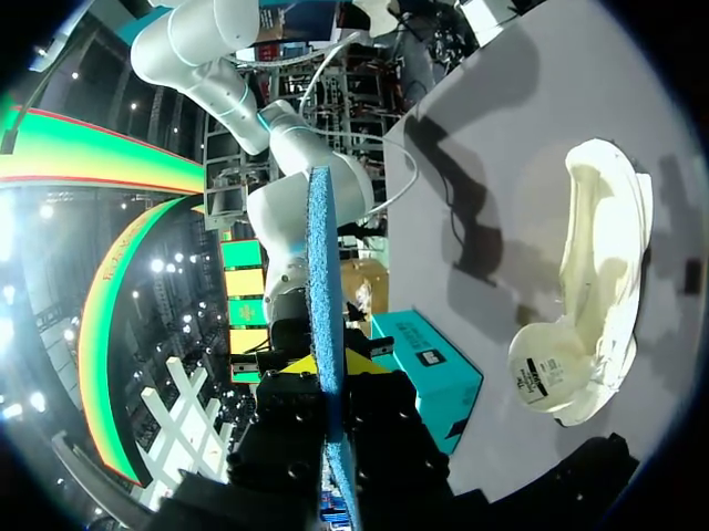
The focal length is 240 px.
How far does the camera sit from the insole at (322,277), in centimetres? The camera is 7.2 centimetres from the insole at (322,277).
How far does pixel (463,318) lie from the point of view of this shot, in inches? Estimated at 17.5 inches.
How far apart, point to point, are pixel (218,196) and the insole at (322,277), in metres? Around 2.332 metres.
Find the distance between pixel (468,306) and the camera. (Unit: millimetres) Maybe 428 millimetres.
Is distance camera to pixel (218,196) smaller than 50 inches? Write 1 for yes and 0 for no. 0
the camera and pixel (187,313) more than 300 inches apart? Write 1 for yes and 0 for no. 0
